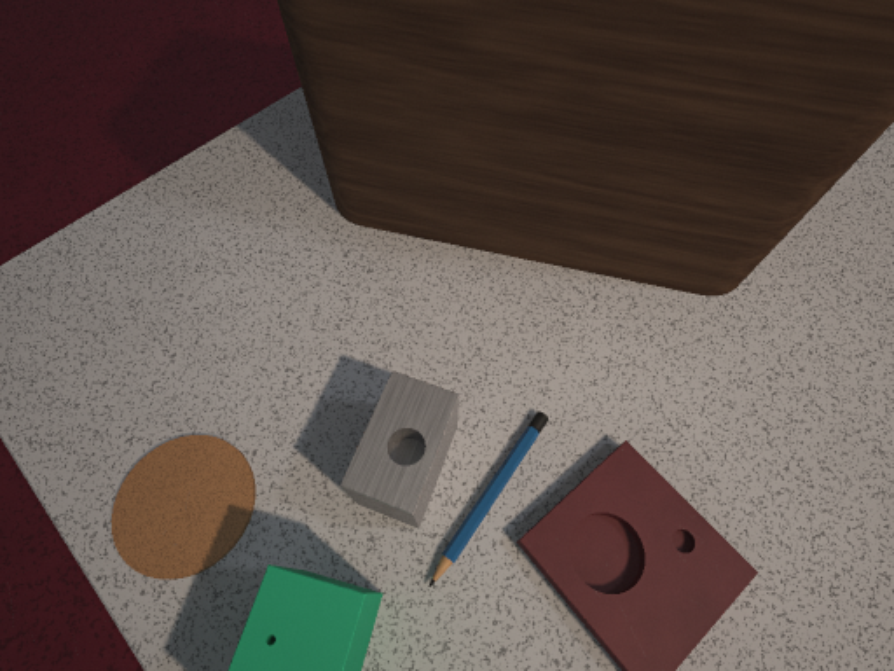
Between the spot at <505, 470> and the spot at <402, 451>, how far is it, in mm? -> 71
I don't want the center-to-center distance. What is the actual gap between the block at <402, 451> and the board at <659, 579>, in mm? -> 58
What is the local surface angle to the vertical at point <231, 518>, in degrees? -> 90
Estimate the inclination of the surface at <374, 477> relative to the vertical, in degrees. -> 90
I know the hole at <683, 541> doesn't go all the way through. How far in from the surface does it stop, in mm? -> 6
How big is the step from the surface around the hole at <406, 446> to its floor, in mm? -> 21
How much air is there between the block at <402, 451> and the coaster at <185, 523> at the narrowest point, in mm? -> 65
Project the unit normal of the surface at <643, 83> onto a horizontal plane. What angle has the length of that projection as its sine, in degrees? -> 90
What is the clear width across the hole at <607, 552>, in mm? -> 44
